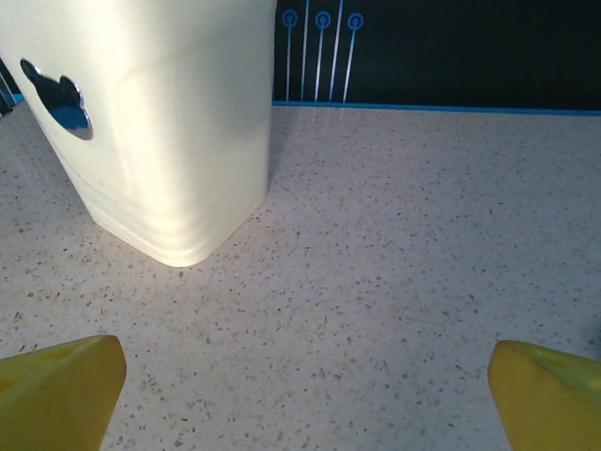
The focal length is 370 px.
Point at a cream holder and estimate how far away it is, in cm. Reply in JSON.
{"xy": [161, 123], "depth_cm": 18.4}
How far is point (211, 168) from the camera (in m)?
0.228
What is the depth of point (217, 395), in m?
0.209
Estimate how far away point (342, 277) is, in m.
0.270
